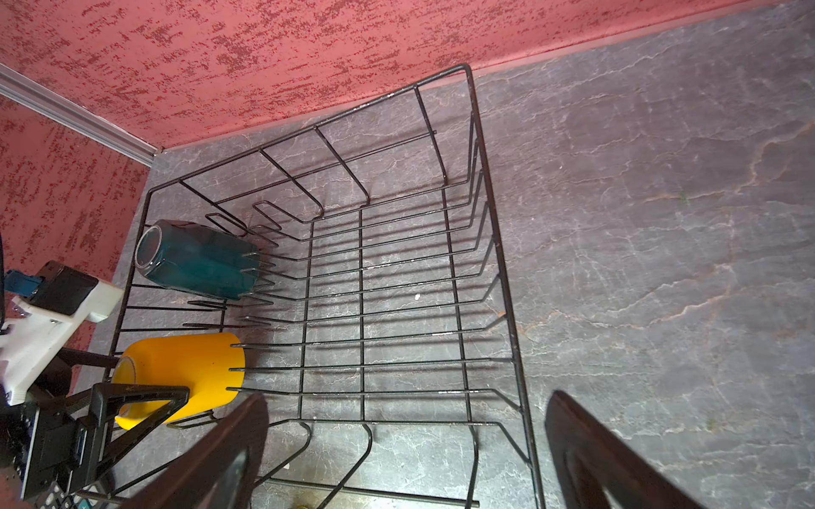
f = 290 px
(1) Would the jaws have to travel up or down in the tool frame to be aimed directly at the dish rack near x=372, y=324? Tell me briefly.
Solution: The gripper should go down.
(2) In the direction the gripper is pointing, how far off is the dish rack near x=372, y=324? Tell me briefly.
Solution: It's 20.8 cm.
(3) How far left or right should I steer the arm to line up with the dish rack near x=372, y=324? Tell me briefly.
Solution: 3.9 cm to the left, roughly.
